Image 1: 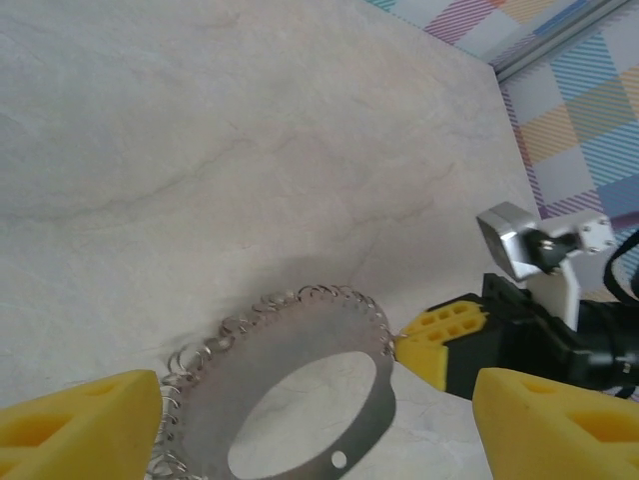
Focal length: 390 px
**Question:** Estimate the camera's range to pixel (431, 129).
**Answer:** Maybe 565 mm.

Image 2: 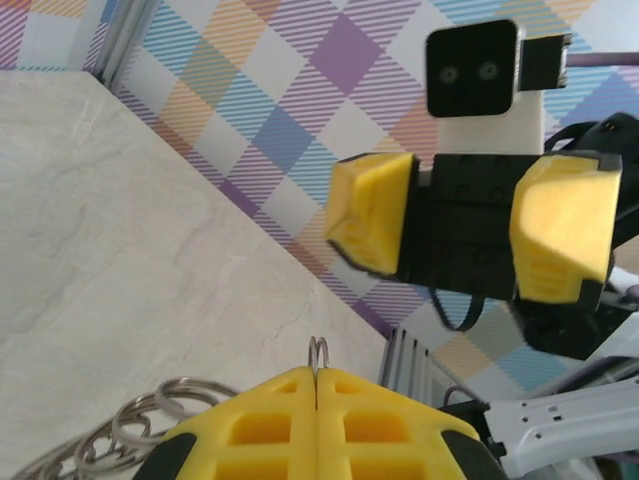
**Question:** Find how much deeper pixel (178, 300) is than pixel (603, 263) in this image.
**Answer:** Pixel (178, 300) is farther by 353 mm.

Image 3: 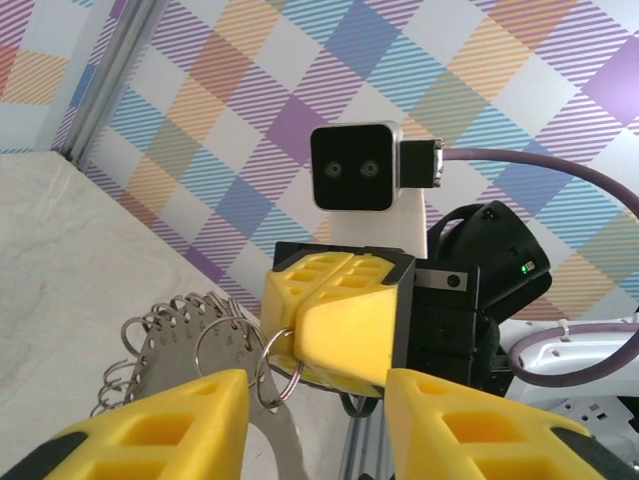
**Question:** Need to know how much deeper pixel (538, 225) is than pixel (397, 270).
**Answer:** Looks like 487 mm.

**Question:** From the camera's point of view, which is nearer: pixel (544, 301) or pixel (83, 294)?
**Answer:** It looks like pixel (83, 294) is nearer.

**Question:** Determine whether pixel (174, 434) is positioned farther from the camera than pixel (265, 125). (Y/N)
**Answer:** N

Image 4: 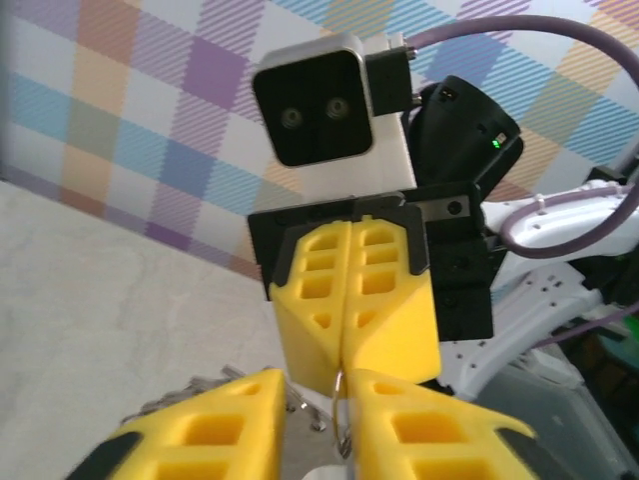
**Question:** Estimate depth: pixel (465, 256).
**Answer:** Somewhere near 165 mm.

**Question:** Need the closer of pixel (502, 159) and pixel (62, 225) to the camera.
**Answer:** Looks like pixel (502, 159).

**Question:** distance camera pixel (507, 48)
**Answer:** Around 586 mm.

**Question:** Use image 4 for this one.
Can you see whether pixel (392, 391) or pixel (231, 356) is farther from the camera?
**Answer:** Pixel (231, 356).

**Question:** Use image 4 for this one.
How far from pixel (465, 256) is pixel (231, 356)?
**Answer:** About 462 mm, straight-line.

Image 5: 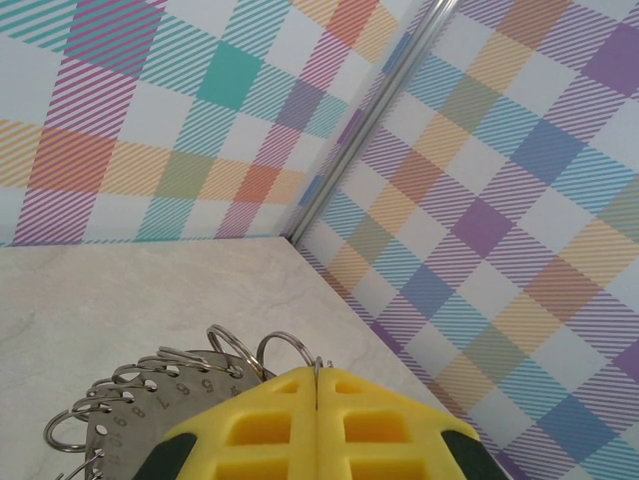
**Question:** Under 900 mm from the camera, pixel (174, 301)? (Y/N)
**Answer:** Y

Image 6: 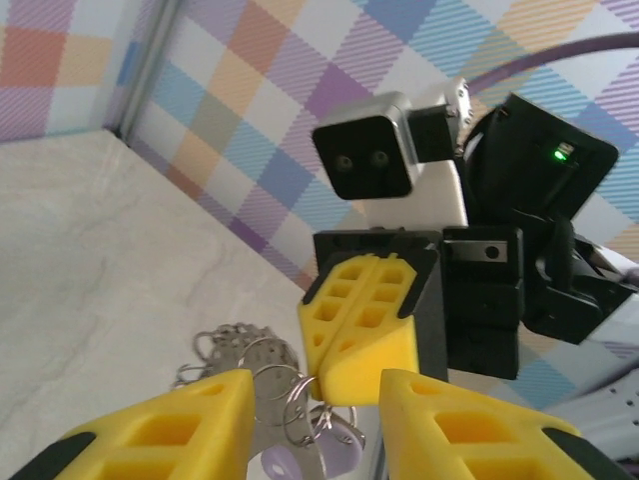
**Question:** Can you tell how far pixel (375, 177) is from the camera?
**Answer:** Roughly 177 mm from the viewpoint.

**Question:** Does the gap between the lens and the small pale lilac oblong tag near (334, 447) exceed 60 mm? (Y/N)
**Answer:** Y

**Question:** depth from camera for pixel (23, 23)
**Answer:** Roughly 512 mm from the viewpoint.

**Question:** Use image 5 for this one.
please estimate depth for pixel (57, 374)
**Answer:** It's roughly 406 mm from the lens.

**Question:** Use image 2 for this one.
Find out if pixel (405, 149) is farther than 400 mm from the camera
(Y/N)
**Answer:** Y

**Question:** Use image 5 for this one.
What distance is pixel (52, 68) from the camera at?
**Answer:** It's 425 mm away.

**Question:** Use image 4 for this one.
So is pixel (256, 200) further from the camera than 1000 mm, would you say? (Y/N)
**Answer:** N

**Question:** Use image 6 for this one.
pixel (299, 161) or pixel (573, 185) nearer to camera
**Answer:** Pixel (573, 185) is closer to the camera.

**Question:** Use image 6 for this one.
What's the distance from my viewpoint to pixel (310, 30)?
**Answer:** Roughly 641 mm.

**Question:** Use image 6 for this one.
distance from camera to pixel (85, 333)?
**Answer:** About 440 mm.

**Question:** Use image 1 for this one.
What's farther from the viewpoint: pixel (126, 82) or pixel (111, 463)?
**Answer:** Pixel (126, 82), by depth.

